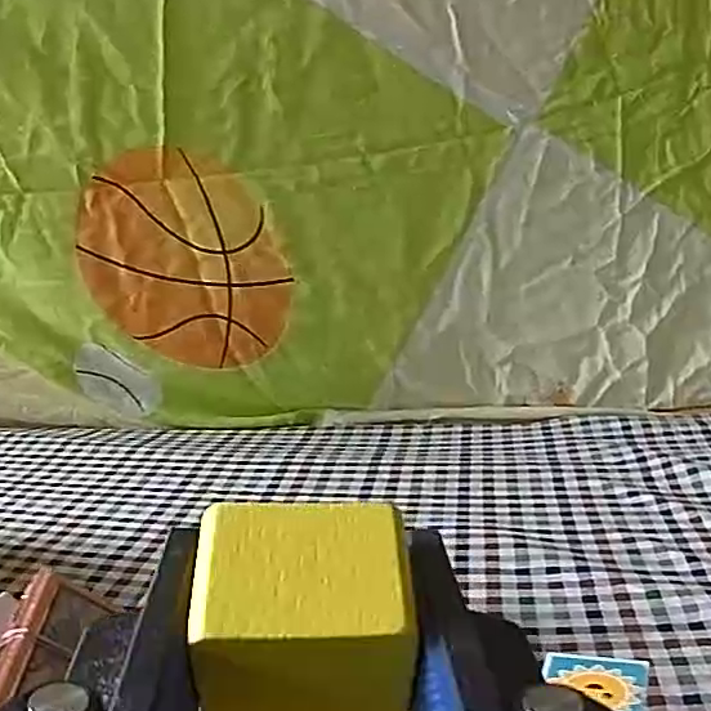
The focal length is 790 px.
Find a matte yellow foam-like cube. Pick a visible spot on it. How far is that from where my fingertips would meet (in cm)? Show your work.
Where the fingertips would meet: pixel (304, 565), depth ≈ 12.9 cm
Matte yellow foam-like cube: pixel (300, 620), depth ≈ 9.2 cm
Ahead = object depth - fingertip depth = 9.2 - 12.9 = -3.7 cm
Right of the fingertips ≈ -0.1 cm
Down from the fingertips ≈ -0.4 cm
Straight-line distance = √(ahead² + right² + down²) = √((-3.7)² + (-0.1)² + (-0.4)²) = 3.7 cm
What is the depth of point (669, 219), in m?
0.509
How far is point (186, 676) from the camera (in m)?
0.088
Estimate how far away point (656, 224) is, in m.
0.511
